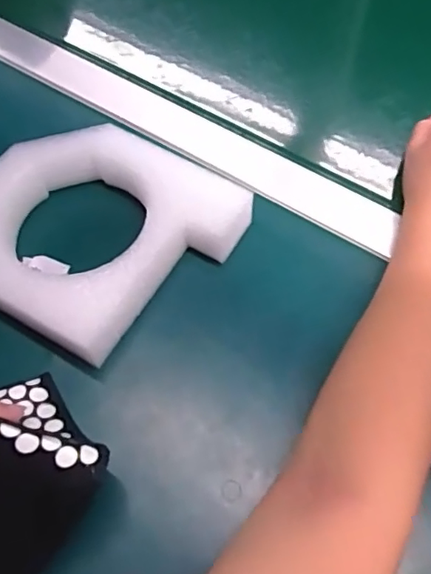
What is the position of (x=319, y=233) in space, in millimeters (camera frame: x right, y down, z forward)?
(80, -42, 420)

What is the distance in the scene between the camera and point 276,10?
0.832 metres

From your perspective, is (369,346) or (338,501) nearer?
(338,501)

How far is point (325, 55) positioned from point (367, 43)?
7.1 centimetres

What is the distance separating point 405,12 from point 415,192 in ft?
1.601

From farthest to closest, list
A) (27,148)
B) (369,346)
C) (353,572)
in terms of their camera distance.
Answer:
(27,148) → (369,346) → (353,572)

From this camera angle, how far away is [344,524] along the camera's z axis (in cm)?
24.7

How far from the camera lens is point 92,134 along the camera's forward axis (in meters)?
0.411

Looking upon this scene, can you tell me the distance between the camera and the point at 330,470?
270 mm

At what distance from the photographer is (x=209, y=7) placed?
34.13 inches

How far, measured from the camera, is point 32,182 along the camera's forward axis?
0.408 metres

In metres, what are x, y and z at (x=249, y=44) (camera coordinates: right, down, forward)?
(0.057, -0.399, 0.885)

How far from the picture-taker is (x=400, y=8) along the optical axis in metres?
0.753

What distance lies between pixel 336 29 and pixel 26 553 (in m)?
0.782

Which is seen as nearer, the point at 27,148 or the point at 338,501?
the point at 338,501

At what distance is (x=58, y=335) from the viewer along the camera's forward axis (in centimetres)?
35.1

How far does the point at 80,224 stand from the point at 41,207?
0.032 meters

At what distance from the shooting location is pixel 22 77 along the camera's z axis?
1.652ft

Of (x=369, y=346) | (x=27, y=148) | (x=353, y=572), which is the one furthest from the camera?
(x=27, y=148)

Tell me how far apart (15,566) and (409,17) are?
78.7 centimetres

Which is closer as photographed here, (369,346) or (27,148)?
(369,346)

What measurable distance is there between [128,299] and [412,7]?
640mm

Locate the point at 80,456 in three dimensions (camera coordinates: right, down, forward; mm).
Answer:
(-65, 82, 292)
